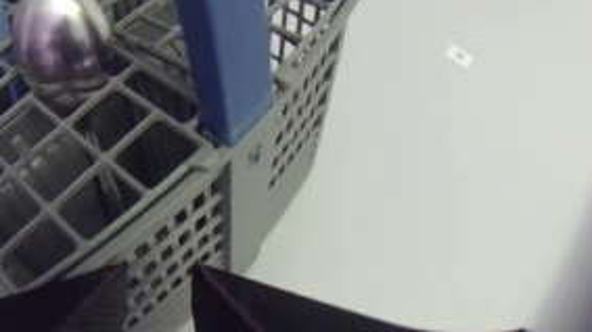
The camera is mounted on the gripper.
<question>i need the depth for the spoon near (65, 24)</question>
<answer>~0.110 meters</answer>
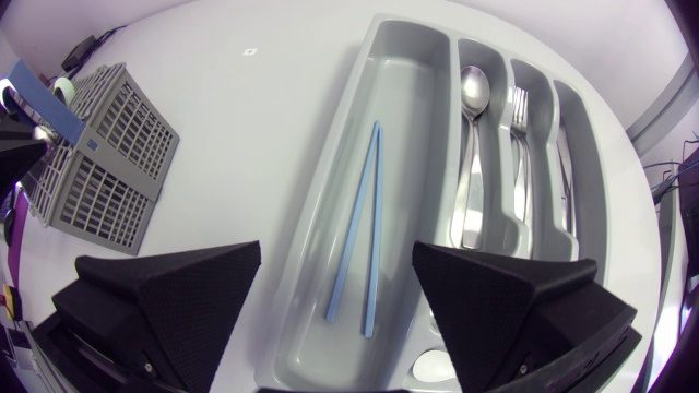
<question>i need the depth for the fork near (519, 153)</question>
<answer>~0.205 meters</answer>
